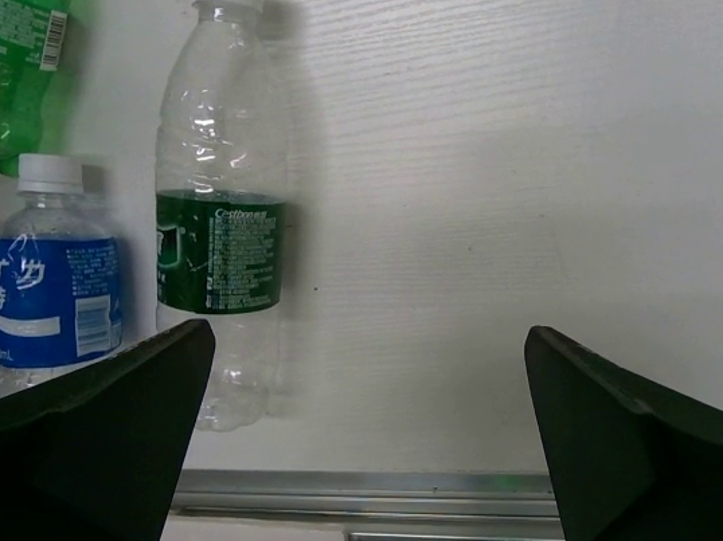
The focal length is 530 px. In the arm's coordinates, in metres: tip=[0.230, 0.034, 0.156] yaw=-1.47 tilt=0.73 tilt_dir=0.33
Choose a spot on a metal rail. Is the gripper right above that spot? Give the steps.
Metal rail: at (363, 493)
Going straight down, the gripper lands at: (431, 262)
Error right in the image ≈ -0.042 m
Error up in the image ≈ -0.151 m
Image right, in the arm's axes = (cos(yaw), sin(yaw)) = (cos(-1.47), sin(-1.47)) = (0.101, -0.995)
Image up, in the arm's axes = (-sin(yaw), cos(yaw)) = (0.995, 0.101)
Move = error right × image right + error up × image up = -0.042 × (0.101, -0.995) + (-0.151) × (0.995, 0.101) = (-0.154, 0.027) m
New position = tip + move = (0.230, 0.034) + (-0.154, 0.027) = (0.076, 0.061) m
Length of the move = √((-0.154)² + 0.027²) = 0.156 m
Lined up (within 0.02 m)? 0.156 ≥ 0.02, so no
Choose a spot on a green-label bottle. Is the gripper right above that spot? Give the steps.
Green-label bottle: at (222, 219)
Going straight down, the gripper lands at: (431, 262)
Error right in the image ≈ -0.090 m
Error up in the image ≈ 0.026 m
Image right, in the arm's axes = (cos(yaw), sin(yaw)) = (cos(-1.47), sin(-1.47)) = (0.101, -0.995)
Image up, in the arm's axes = (-sin(yaw), cos(yaw)) = (0.995, 0.101)
Move = error right × image right + error up × image up = -0.090 × (0.101, -0.995) + 0.026 × (0.995, 0.101) = (0.017, 0.092) m
New position = tip + move = (0.230, 0.034) + (0.017, 0.092) = (0.247, 0.126) m
Length of the move = √(0.017² + 0.092²) = 0.094 m
Lined up (within 0.02 m)? 0.094 ≥ 0.02, so no
